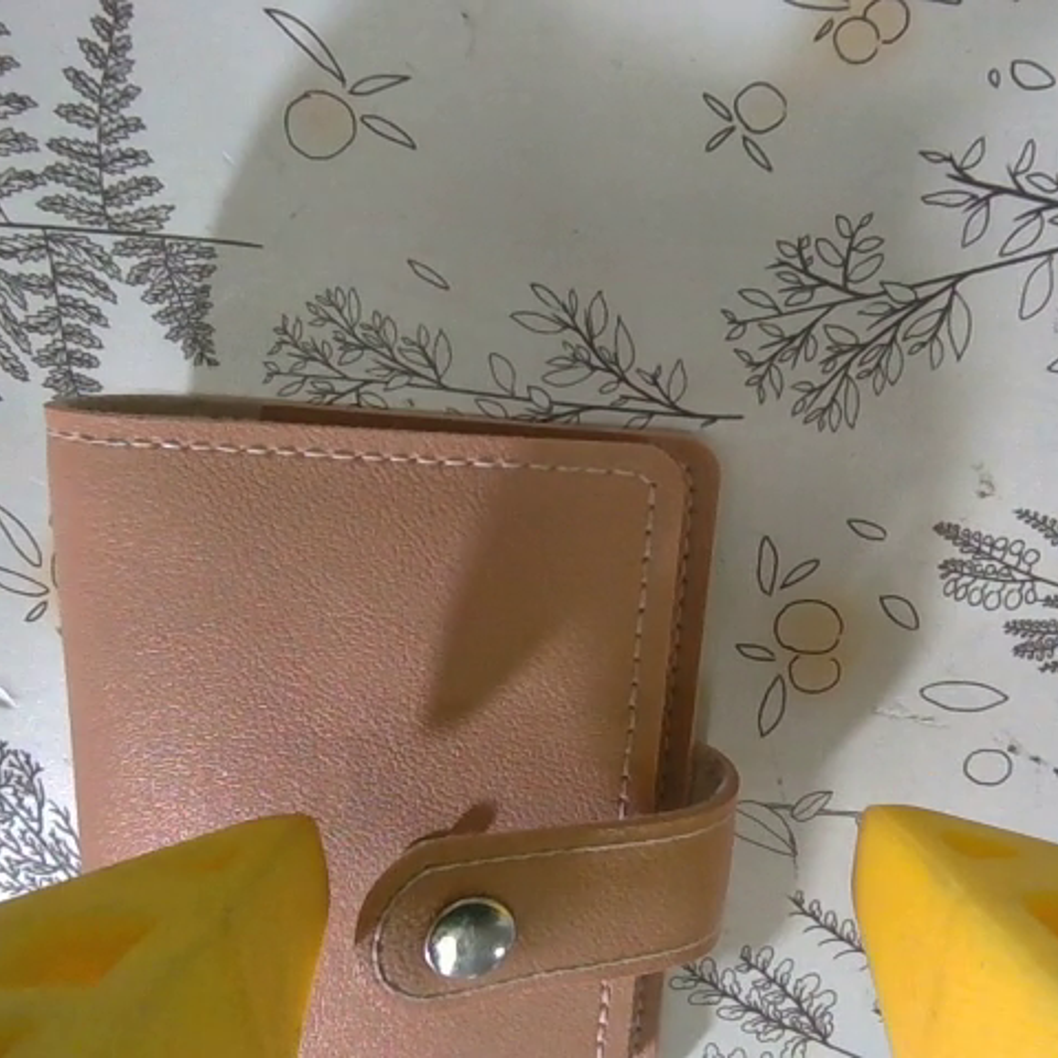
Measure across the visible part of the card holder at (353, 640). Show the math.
Actual size ≈ 7.6 cm
Opposite edges: (71, 727), (691, 727)
Size in pixels = 691 − 71 = 620 px
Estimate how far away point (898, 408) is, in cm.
10.7
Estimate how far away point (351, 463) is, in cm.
9.2
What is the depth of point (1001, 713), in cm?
11.5
